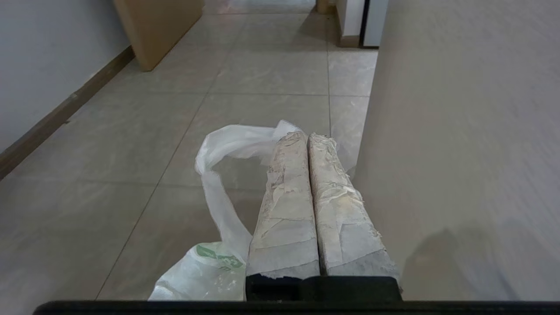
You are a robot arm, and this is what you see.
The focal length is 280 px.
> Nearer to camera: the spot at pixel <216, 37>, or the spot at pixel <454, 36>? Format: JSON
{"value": "spot at pixel <454, 36>"}
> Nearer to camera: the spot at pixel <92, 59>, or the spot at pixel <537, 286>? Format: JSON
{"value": "spot at pixel <537, 286>"}
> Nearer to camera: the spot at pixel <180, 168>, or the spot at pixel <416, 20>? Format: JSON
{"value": "spot at pixel <416, 20>"}
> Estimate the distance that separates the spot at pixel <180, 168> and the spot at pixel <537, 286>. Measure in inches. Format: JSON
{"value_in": 40.3}
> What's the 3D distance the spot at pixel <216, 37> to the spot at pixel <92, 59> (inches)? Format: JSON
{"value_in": 31.3}
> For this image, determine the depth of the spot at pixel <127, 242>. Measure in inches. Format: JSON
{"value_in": 32.9}
